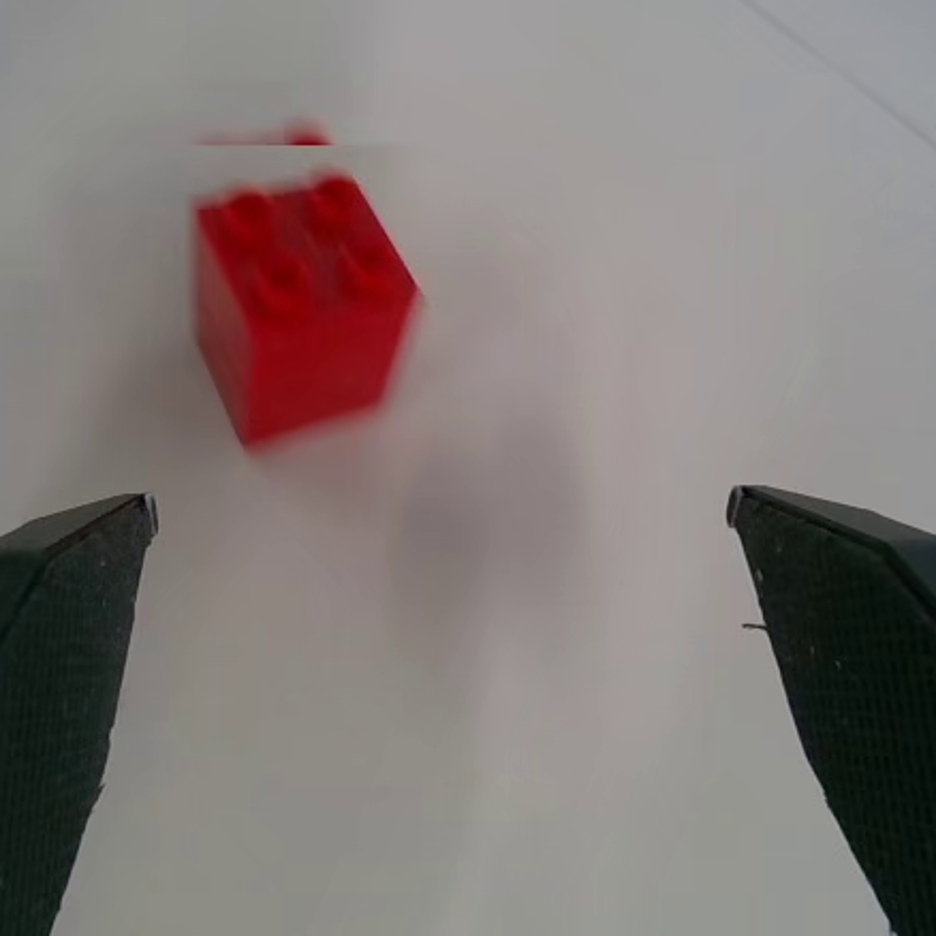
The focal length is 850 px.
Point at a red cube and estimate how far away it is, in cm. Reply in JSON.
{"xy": [304, 289], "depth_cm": 14.1}
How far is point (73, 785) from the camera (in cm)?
7.7
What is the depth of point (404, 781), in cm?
13.3
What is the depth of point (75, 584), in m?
0.079
